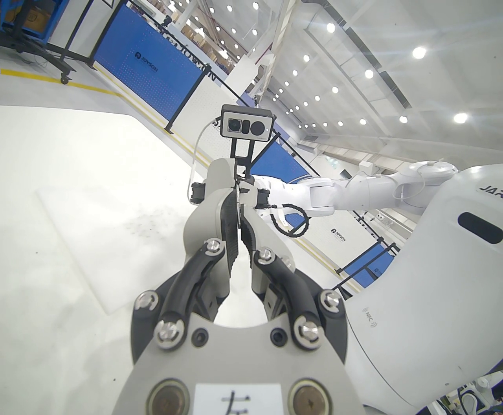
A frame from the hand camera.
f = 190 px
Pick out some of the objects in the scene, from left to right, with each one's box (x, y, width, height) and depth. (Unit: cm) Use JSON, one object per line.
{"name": "white partition panel", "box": [50, 0, 69, 57], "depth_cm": 227.9}
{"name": "blue partition panel", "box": [95, 5, 106, 115], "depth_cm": 272.7}
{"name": "white partition panel", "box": [173, 77, 93, 83], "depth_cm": 297.4}
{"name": "blue partition panel", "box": [251, 142, 59, 85], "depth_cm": 330.7}
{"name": "white partition panel", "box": [305, 211, 71, 57], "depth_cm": 366.8}
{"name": "ceiling light", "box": [412, 46, 14, 13], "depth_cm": 287.9}

